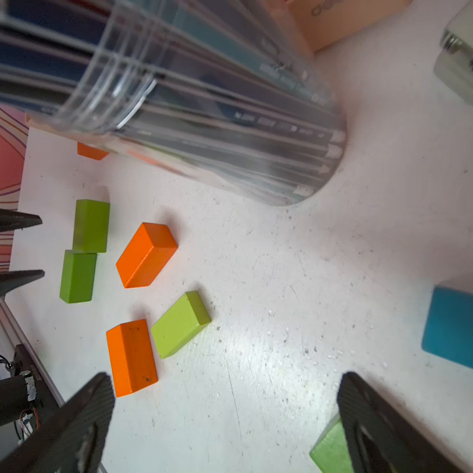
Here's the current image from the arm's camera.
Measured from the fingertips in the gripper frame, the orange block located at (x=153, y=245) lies 7.0 cm left, 2.6 cm down and 14.6 cm forward.
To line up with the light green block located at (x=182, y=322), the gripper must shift left.
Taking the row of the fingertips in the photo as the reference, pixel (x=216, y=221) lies above it.
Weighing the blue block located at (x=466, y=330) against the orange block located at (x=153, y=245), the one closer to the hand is the blue block.
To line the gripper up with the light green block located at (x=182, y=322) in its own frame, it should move 4.2 cm left and 7.7 cm down.
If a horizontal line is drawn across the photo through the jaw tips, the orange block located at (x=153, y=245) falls above it.
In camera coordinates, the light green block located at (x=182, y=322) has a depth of 22.9 cm.
